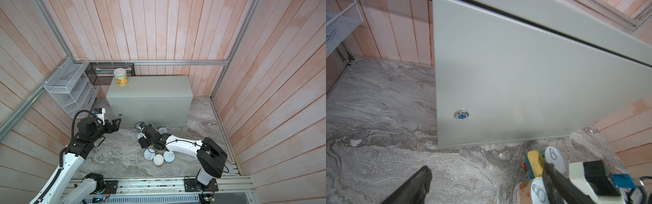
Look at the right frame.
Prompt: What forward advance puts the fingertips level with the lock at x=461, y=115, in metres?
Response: 0.12

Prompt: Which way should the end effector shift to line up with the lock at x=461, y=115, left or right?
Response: left

